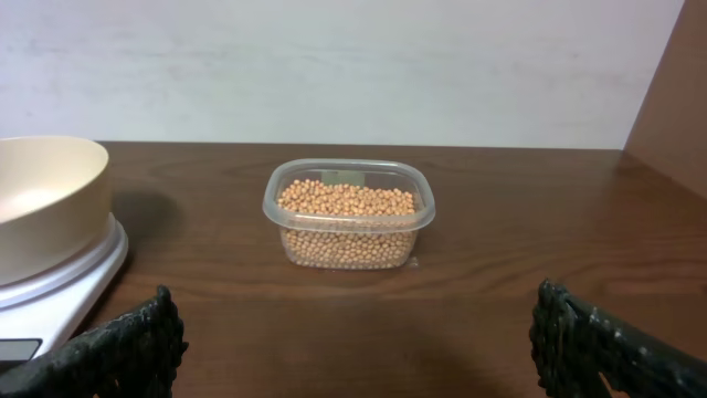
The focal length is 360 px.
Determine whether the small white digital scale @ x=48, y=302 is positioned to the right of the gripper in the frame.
No

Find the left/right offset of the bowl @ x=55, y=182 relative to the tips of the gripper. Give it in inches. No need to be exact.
11 in to the left

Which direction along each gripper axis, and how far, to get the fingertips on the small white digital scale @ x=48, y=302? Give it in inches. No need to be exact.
9 in to the left / 5 in down / 6 in forward

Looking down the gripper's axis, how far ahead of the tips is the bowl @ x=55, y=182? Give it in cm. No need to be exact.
About 25 cm

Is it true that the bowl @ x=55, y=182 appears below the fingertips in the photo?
No

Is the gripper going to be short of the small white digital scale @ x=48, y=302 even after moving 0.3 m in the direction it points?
No

